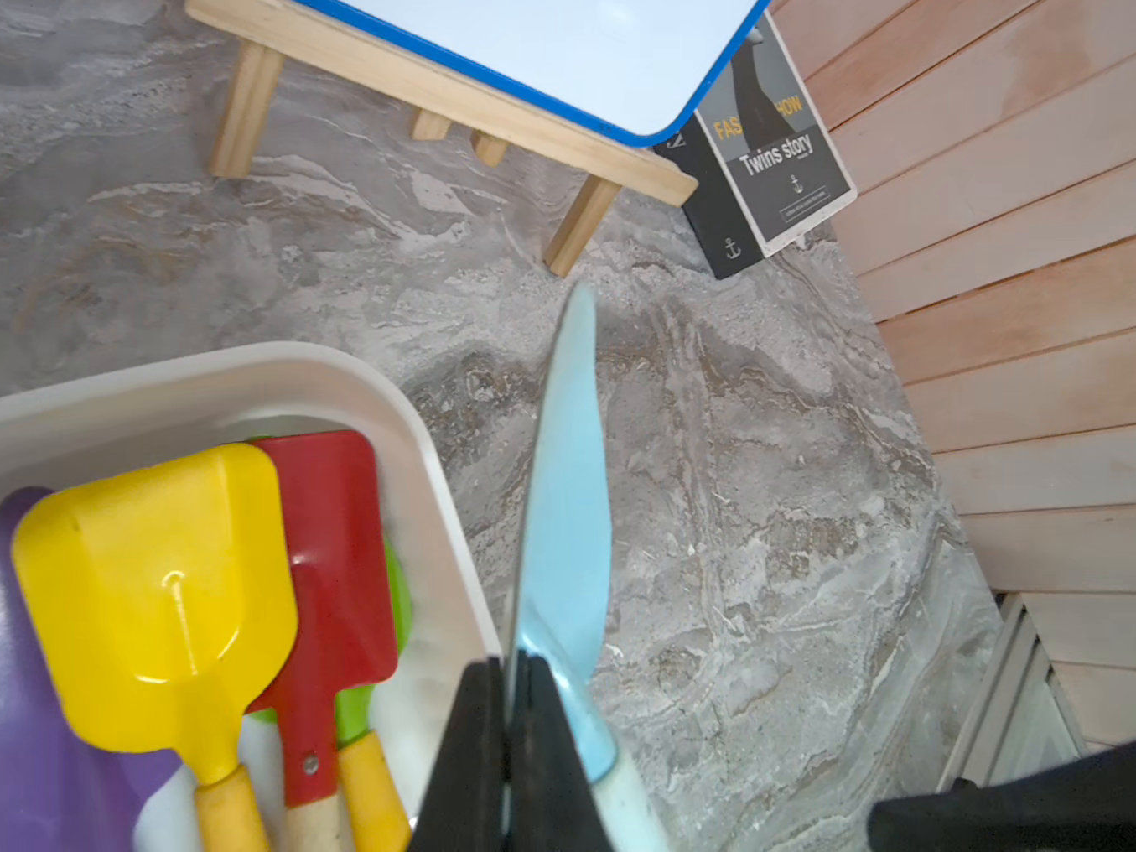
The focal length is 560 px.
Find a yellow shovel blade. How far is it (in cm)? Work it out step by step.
Location: (153, 563)
Opposite edges: (132, 472), (218, 779)
Size in pixels = sqrt((218 - 132)^2 + (779 - 472)^2) = 319 px
Physical size: about 10.1 cm
Distance from the camera = focal length * physical size / size in pixels = 560 * 10.1 / 319 = 17.7 cm
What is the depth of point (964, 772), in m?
0.435
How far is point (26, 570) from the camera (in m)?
0.163
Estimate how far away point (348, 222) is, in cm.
27.4
